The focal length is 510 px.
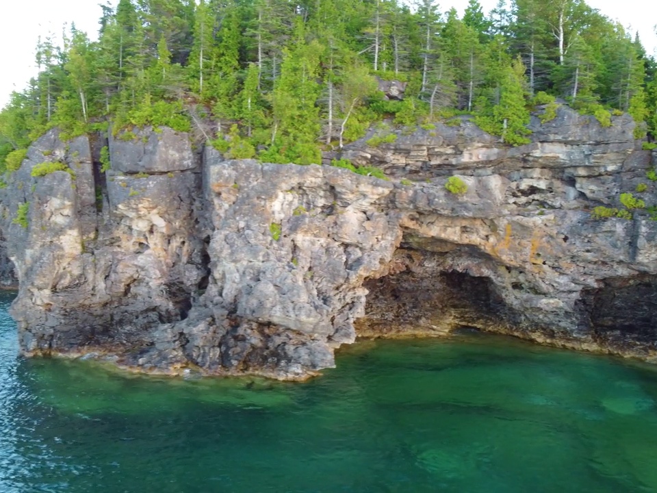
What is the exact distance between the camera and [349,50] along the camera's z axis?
3654 cm

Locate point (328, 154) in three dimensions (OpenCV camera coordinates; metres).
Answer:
(-0.01, -5.76, 31.87)

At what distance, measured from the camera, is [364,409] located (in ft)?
80.7

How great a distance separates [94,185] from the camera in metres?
32.3

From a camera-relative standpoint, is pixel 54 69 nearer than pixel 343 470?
No

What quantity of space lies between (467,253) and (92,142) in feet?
85.6

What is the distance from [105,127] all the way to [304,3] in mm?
18610

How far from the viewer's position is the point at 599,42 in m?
37.9

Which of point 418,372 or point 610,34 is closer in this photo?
point 418,372

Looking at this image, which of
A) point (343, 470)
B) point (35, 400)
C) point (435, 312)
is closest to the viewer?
point (343, 470)

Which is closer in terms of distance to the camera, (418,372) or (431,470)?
(431,470)

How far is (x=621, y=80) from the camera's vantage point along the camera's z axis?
32565 millimetres

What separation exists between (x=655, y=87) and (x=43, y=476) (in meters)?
38.8

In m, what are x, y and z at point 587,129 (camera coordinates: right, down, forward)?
(15.58, -7.08, 31.42)

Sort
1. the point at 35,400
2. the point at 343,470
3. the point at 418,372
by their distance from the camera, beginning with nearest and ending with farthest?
the point at 343,470, the point at 35,400, the point at 418,372

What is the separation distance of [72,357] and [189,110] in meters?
16.8

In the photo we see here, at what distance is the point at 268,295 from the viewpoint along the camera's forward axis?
90.6 ft

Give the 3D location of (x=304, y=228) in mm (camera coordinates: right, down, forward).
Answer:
(-1385, -1042, 29280)

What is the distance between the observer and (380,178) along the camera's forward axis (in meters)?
30.8

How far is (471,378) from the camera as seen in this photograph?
28.7 metres

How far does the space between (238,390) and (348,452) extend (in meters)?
7.44

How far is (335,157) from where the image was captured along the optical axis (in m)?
31.9

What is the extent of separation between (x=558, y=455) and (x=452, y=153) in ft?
59.9
